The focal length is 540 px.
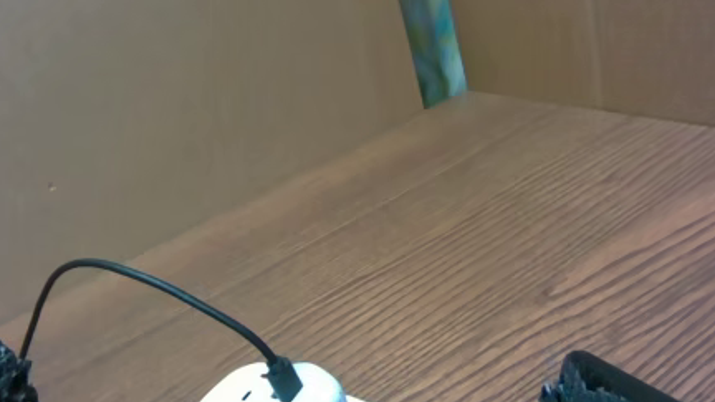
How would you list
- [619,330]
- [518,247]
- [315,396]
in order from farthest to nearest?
[518,247], [619,330], [315,396]

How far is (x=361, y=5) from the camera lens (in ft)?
2.19

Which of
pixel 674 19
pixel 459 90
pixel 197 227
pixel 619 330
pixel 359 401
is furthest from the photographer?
pixel 459 90

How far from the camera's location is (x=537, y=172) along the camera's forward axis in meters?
0.53

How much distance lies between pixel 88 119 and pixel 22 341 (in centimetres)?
23.6

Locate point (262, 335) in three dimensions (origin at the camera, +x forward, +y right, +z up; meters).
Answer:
(0.421, -0.076, -0.105)

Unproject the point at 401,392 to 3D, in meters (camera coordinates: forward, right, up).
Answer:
(0.338, 0.026, -0.117)

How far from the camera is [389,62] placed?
0.71 meters

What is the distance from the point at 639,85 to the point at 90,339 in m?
0.58

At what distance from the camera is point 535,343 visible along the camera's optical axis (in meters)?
0.35

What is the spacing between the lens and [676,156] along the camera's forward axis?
489 mm

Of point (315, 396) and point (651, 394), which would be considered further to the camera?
point (315, 396)

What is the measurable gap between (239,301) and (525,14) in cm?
45.3

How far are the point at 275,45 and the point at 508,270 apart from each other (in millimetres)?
380

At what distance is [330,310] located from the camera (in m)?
0.43

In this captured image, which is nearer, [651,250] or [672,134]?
[651,250]

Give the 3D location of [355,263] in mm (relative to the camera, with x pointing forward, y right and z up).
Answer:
(476, -3, -55)

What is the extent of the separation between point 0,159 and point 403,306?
42.9 centimetres

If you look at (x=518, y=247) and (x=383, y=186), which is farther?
(x=383, y=186)

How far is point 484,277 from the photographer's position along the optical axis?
415 mm

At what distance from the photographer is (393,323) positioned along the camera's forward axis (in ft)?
1.29

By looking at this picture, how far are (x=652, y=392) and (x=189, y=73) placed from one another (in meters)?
0.58

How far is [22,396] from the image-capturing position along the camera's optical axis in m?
0.09
